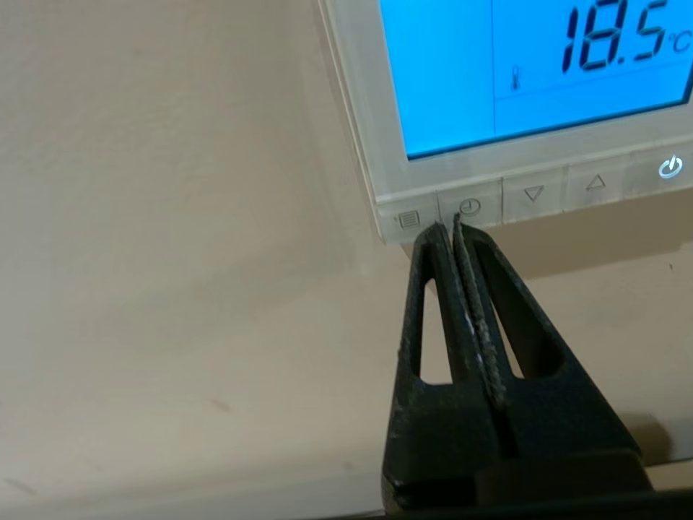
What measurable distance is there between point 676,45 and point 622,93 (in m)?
0.012

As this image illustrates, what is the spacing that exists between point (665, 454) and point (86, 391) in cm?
31.7

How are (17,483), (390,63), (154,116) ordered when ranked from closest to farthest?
(390,63) < (154,116) < (17,483)

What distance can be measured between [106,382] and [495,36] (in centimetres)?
21.3

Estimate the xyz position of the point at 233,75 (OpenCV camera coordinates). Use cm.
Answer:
(-3.0, -4.9, 12.8)

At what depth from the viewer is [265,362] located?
209mm

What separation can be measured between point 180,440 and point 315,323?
0.117m

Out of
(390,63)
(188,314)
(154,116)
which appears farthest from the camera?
(188,314)

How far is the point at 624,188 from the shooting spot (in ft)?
0.352

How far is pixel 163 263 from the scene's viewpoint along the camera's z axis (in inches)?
6.78

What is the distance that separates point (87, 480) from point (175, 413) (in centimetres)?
9.5

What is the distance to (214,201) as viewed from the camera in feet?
0.506

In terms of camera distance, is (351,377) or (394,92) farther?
(351,377)

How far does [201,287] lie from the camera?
7.07 inches

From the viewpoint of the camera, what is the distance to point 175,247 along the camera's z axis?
0.167 metres

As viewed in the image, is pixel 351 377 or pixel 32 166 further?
pixel 351 377

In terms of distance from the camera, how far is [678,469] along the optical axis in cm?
22.6

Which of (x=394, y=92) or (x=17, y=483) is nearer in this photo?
(x=394, y=92)

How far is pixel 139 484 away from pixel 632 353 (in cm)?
28.1

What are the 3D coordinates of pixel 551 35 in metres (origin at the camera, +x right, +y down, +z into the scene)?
(0.039, -0.042, 0.084)

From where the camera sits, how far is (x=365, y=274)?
0.174 meters

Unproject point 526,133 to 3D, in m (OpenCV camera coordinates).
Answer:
(0.039, -0.028, 0.098)

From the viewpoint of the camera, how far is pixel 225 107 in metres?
0.134
